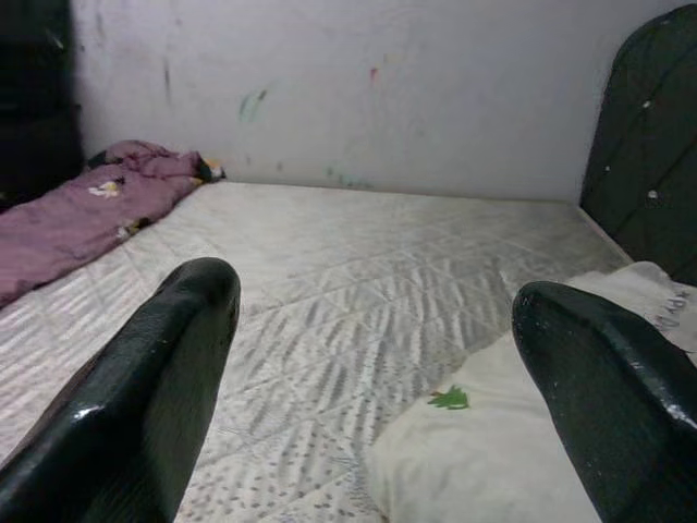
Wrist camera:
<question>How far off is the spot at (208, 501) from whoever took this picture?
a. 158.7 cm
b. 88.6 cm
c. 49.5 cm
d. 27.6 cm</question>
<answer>c.</answer>
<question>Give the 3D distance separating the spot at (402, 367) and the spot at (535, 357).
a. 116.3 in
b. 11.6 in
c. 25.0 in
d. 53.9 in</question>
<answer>c.</answer>
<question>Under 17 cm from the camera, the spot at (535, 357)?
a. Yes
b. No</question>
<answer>a.</answer>
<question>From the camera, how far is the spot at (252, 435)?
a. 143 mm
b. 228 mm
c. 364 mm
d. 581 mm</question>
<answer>d.</answer>
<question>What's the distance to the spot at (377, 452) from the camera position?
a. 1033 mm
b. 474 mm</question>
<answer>b.</answer>
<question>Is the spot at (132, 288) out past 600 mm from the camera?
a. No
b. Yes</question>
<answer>b.</answer>
